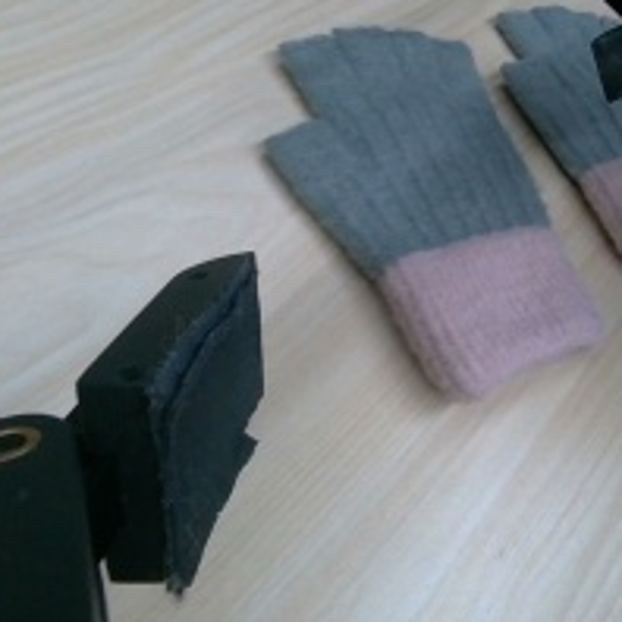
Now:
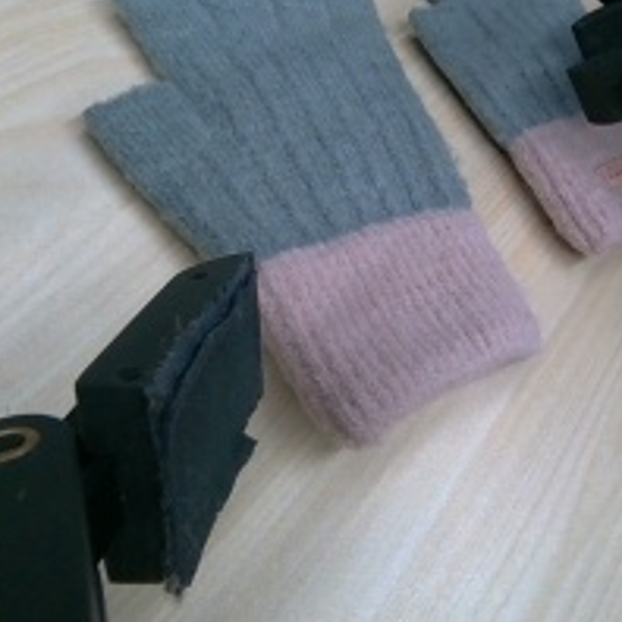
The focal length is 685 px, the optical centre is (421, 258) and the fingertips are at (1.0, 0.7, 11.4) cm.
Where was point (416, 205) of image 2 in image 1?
[507, 222]
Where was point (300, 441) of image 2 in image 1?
[420, 396]
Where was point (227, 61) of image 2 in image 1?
[365, 104]
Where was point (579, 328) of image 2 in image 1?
out of view
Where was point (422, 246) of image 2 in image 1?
[513, 255]
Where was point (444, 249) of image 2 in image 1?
[530, 258]
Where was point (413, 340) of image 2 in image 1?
[508, 325]
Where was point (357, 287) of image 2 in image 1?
[466, 283]
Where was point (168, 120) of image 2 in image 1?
[324, 149]
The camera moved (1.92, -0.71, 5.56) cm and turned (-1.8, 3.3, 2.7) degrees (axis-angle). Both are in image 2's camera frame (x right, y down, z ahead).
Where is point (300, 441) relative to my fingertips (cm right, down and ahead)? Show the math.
Same point in image 1: (420, 396)
Lens distortion: small
Corrected for the turn = (420, 396) rotated by (1.8, -3.3, -2.7) degrees = (387, 375)
Parallax in x = 387 - 300 = 87 px
Pixels from centre = 387 - 421 = -34 px
Depth = (focal length * move right - pixels from centre * move ahead) / parallax = (685 * 1.92 - (-34) * 5.56) / 87 = (1315.2 - (-189.04)) / 87 = 1504.24 / 87 = 17.3 cm
Right of the camera = (x - centre x) * depth / focal length = (300 - 421) * 17.3 / 685 = -3.1 cm
Down from the camera = (y - centre y) * depth / focal length = (441 - 258) * 17.3 / 685 = 4.6 cm
Offset = (right, down, depth) - fingertips = (-3.1, 4.6, 17.3) - (1.0, 0.7, 11.4) = (-4.1, 3.9, 5.9) cm
Between the fingers? no
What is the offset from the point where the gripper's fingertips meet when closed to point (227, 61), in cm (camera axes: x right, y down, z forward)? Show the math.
Same point in image 1: (365, 104)
Lens distortion: small
Corrected for the turn = (365, 104) rotated by (1.8, -3.3, -2.7) degrees = (317, 84)
Parallax in x = 317 - 227 = 90 px
Pixels from centre = 317 - 421 = -104 px
Depth = (focal length * move right - pixels from centre * move ahead) / parallax = (685 * 1.92 - (-104) * 5.56) / 90 = (1315.2 - (-578.24)) / 90 = 1893.44 / 90 = 21.0 cm
Right of the camera = (x - centre x) * depth / focal length = (227 - 421) * 21.0 / 685 = -5.9 cm
Down from the camera = (y - centre y) * depth / focal length = (61 - 258) * 21.0 / 685 = -6.0 cm
Offset = (right, down, depth) - fingertips = (-5.9, -6.0, 21.0) - (1.0, 0.7, 11.4) = (-6.9, -6.7, 9.6) cm
Between the fingers? no
